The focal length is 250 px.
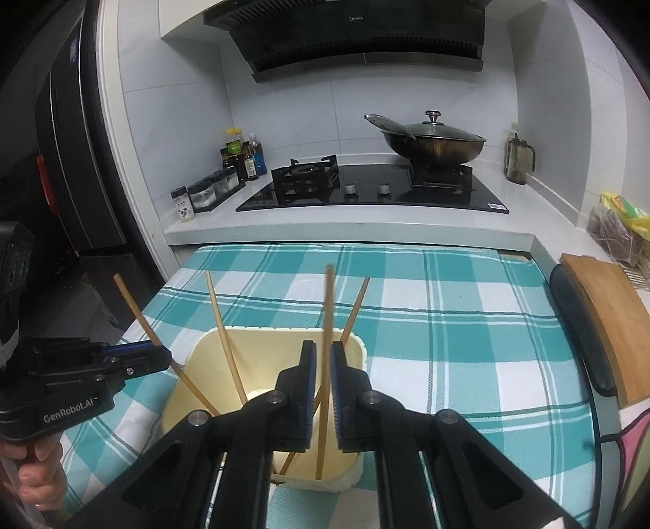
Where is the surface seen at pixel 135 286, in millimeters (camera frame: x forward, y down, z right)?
(858, 19, -796)

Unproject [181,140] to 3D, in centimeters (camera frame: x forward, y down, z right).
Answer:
(69.5, -50.9, -50.5)

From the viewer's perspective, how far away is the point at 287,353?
233mm

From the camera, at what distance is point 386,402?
0.075m

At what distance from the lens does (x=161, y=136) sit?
0.602m

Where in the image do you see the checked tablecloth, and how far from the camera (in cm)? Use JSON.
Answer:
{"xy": [447, 318], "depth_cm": 35.5}

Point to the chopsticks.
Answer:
(327,326)

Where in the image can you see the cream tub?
[358,464]

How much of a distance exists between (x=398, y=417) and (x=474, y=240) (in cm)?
52.1

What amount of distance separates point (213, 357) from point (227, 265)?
1.229 feet

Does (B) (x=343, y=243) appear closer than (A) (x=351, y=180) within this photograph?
Yes

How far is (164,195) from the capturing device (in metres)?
0.675

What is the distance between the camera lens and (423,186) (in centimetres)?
64.9

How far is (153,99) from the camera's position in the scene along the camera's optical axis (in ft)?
1.700

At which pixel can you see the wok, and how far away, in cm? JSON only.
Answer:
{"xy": [435, 143], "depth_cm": 51.6}

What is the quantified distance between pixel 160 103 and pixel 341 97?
2.278 feet

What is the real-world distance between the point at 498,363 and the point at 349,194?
0.532m

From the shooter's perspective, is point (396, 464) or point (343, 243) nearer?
point (396, 464)

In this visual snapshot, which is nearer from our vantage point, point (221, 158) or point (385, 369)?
point (385, 369)

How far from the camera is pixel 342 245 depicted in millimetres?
545

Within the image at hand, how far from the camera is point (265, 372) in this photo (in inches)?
9.85
